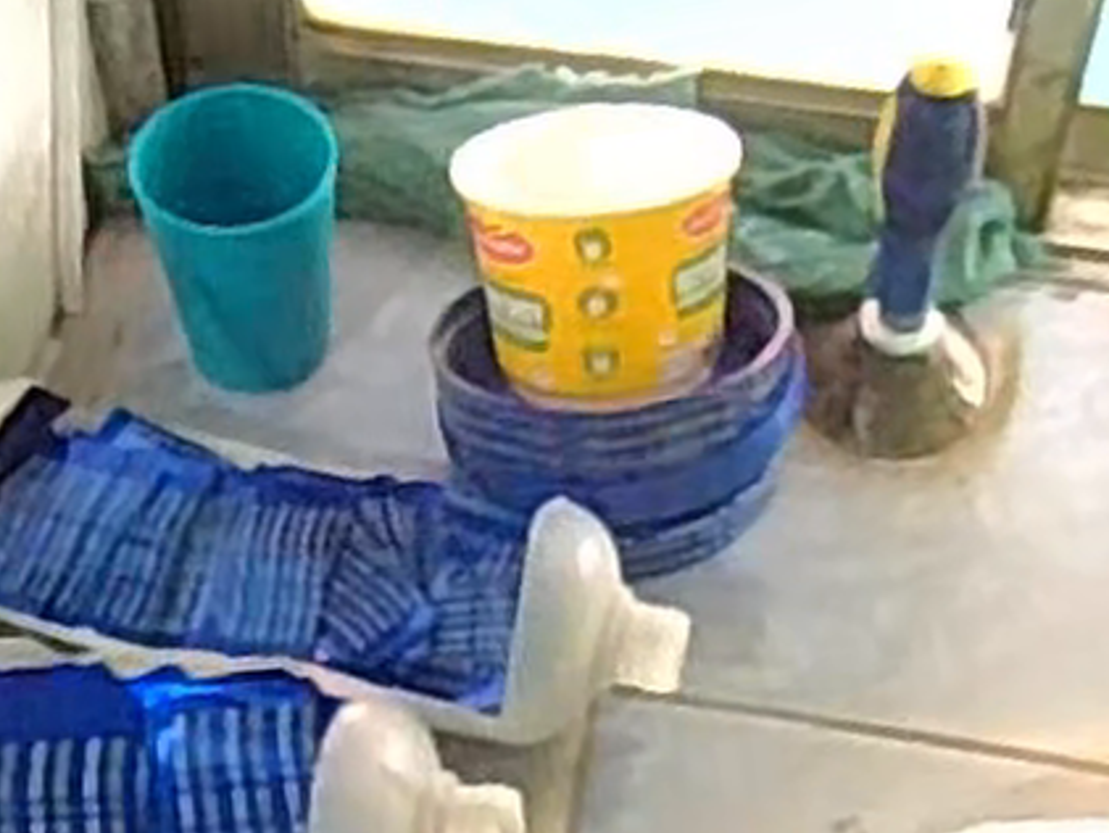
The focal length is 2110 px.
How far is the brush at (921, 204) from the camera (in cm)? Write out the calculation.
Opposite edges: (934, 61), (914, 458)
True span across the view ≈ 13.5 cm
Span in the image = √((934 - 914)² + (458 - 61)²) = 398 px
Depth = focal length · true span / span in the image = 2110 · 13.5 / 398 = 71.6 cm
